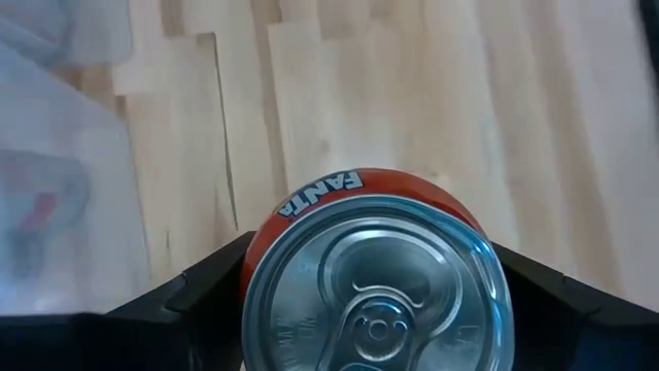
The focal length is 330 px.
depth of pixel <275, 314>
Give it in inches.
2.9 inches
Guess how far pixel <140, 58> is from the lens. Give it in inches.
10.8 inches
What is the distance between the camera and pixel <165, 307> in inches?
2.4 inches
